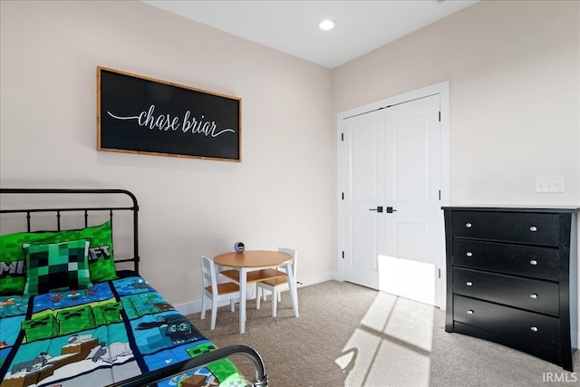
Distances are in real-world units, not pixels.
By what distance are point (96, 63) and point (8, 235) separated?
1.42 meters

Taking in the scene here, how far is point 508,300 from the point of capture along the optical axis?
2.16m

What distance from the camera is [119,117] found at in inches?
101

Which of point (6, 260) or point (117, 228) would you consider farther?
point (117, 228)

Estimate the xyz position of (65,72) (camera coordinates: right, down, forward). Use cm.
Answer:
(-170, -92, 237)

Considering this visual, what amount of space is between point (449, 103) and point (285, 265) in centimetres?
215

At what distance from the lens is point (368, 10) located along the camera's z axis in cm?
286

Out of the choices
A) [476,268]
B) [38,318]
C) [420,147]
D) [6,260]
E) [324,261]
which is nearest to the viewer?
[38,318]

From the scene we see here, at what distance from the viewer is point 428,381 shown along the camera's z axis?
184 cm

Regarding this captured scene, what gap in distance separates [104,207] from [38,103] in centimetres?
87

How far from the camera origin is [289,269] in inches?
107

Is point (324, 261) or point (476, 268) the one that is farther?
point (324, 261)

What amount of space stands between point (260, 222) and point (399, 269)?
1593 mm

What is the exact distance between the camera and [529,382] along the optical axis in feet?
5.90

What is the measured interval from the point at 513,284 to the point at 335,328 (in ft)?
4.35

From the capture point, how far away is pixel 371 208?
12.1ft

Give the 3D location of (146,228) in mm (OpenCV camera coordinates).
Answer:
(-1241, 305, 2711)

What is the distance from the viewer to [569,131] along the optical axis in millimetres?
2266

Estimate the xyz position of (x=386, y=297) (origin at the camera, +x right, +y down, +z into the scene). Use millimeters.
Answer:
(1035, 1117, 3363)

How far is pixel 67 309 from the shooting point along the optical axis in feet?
5.09

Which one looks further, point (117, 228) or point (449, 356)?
point (117, 228)

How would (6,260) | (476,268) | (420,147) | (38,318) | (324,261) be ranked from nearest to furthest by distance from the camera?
(38,318)
(6,260)
(476,268)
(420,147)
(324,261)

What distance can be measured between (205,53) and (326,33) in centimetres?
126
